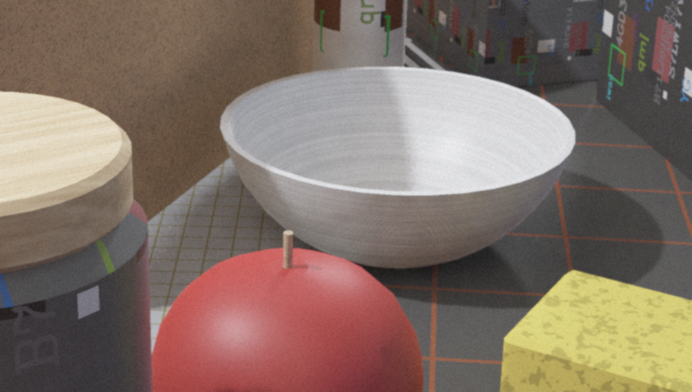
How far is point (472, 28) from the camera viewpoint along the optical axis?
75.0cm

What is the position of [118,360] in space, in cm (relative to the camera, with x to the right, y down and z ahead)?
(-4.8, 3.4, 31.0)

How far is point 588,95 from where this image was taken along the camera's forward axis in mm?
746

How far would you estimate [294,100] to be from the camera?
0.611 m

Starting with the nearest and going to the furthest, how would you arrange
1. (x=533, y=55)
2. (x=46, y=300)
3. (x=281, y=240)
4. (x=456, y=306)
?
(x=46, y=300), (x=456, y=306), (x=281, y=240), (x=533, y=55)

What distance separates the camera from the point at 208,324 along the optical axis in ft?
1.263

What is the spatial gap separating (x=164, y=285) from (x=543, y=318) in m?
0.148

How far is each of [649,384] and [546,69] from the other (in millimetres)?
343

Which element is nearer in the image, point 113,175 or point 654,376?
point 113,175

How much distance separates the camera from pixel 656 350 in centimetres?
44.7

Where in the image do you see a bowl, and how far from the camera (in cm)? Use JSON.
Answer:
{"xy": [396, 153], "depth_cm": 62.2}

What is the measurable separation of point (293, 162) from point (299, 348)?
0.233 m

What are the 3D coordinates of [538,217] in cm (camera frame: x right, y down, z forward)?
(7.9, 0.9, 60.8)

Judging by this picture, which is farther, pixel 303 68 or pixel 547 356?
pixel 303 68

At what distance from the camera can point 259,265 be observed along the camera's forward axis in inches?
15.70

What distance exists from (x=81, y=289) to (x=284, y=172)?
0.228 metres

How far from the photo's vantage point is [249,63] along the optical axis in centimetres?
65.4

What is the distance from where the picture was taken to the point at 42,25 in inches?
19.30
